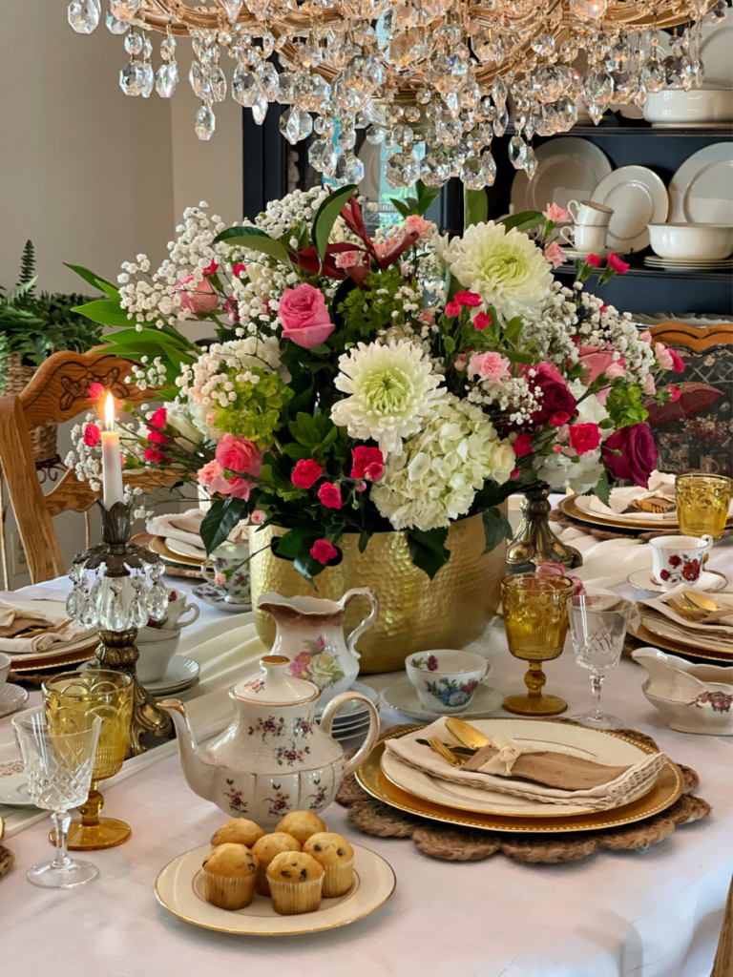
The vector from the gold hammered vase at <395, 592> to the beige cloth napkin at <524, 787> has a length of 0.41 meters.
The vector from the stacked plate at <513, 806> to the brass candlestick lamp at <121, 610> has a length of 0.46 meters.
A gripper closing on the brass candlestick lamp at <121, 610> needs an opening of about 0.10 meters.
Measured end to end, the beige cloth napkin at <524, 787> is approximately 0.26 meters.
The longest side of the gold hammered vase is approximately 0.30 meters.
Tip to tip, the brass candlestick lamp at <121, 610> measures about 0.27 meters.
